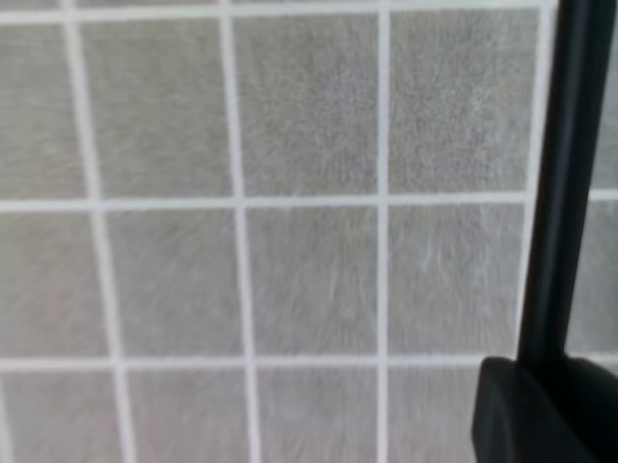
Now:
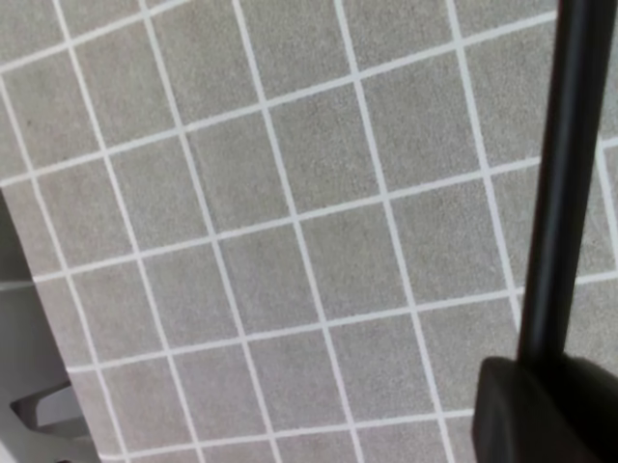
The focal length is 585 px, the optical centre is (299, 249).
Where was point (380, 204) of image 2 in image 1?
[89, 214]
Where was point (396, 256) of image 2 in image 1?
[101, 291]
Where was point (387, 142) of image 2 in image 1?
[111, 127]
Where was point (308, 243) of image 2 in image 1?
out of view
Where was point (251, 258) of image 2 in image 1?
out of view
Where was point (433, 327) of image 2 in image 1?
[138, 395]
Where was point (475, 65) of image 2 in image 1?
[247, 50]
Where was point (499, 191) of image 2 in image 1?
[253, 231]
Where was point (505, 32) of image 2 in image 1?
[294, 15]
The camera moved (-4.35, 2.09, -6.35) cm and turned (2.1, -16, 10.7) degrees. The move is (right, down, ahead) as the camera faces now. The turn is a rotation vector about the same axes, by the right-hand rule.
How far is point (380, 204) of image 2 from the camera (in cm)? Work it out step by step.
Same point in image 1: (89, 214)
Lens distortion: small
Without the rotation = (89, 214) rotated by (-2.1, 16, -10.7) degrees = (259, 259)
Parallax in x = 259 - 380 = -121 px
Pixels from centre = 259 - 299 = -40 px
Depth = (focal length × move right - pixels from centre × move ahead) / parallax = (585 × (-4.35) - (-40) × (-6.35)) / (-121) = (-2544.75 - 254) / (-121) = -2798.75 / (-121) = 23.1 cm
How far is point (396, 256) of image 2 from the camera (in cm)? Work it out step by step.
Same point in image 1: (101, 291)
Lens distortion: small
Without the rotation = (101, 291) rotated by (-2.1, 16, -10.7) degrees = (283, 330)
Parallax in x = 283 - 396 = -113 px
Pixels from centre = 283 - 299 = -16 px
Depth = (focal length × move right - pixels from centre × move ahead) / parallax = (585 × (-4.35) - (-16) × (-6.35)) / (-113) = (-2544.75 - 101.6) / (-113) = -2646.35 / (-113) = 23.4 cm
